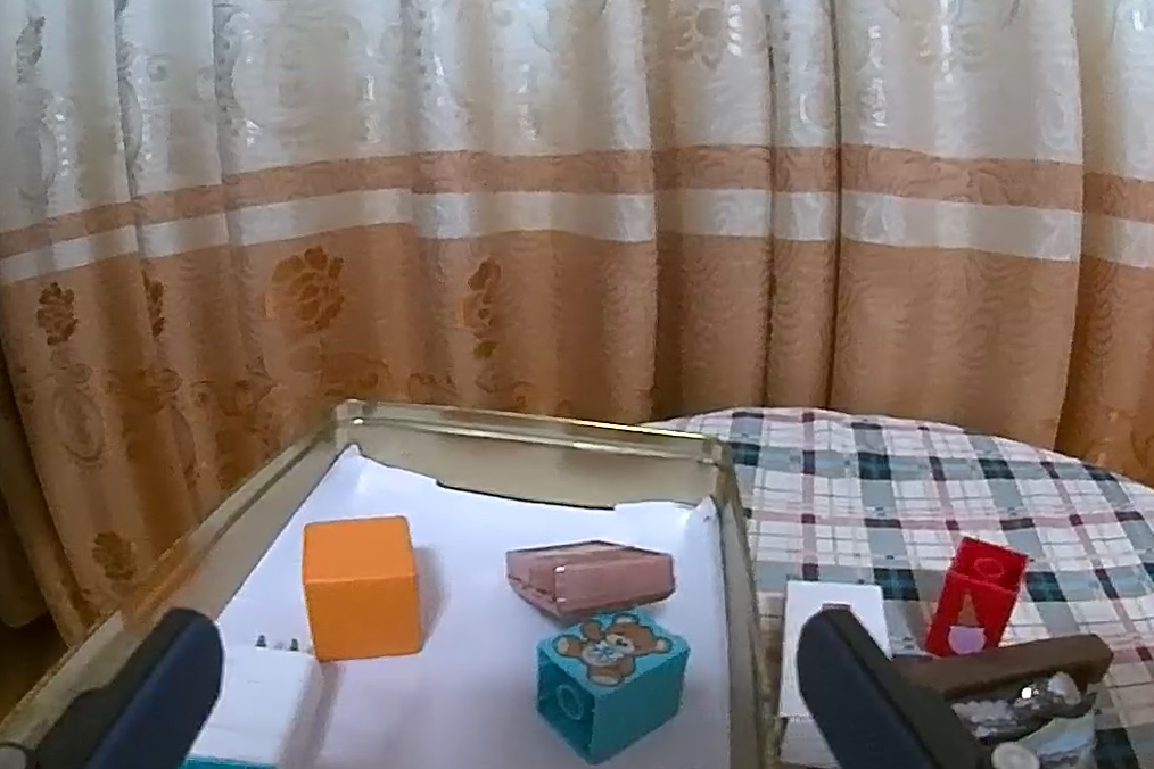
**Question:** After a horizontal flip of the picture, which one should I tell a viewer is the rightmost, the teal picture block at (612,672) or the orange cube at (359,575)?
**Answer:** The orange cube.

**Question:** If your gaze crosses the photo side to side and lands on the orange cube at (359,575) earlier than the teal picture block at (612,672), which edge is it heading toward, right or left?
**Answer:** Right.

